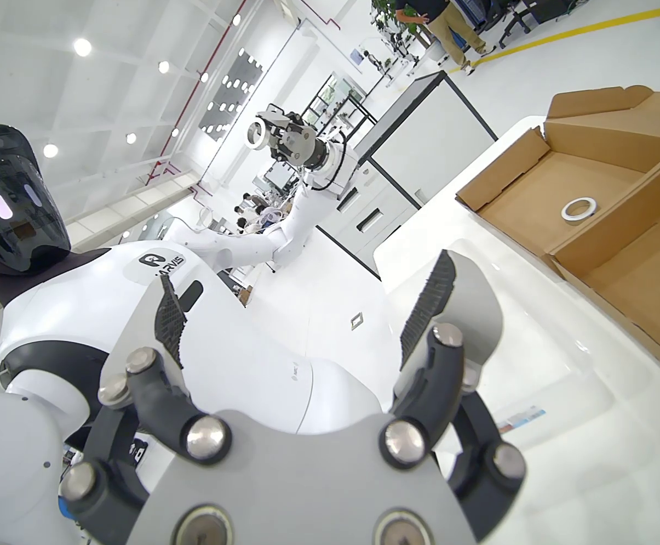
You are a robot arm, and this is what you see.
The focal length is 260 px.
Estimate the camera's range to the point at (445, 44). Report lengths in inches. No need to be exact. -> 138
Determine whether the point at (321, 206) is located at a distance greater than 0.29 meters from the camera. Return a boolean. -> True
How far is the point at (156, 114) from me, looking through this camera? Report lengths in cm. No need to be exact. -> 446
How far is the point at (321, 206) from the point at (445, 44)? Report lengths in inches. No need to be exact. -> 177
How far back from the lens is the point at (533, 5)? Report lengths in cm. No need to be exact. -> 252
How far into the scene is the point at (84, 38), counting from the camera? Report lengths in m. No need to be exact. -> 2.62
